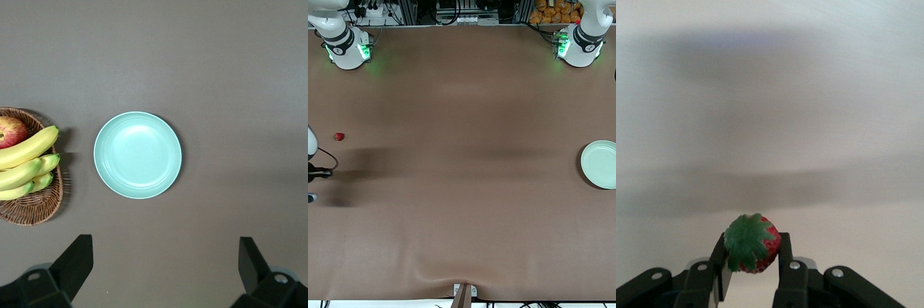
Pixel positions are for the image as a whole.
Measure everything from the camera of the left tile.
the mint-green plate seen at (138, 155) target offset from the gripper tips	left by 9 centimetres, up by 3 centimetres, forward by 42 centimetres
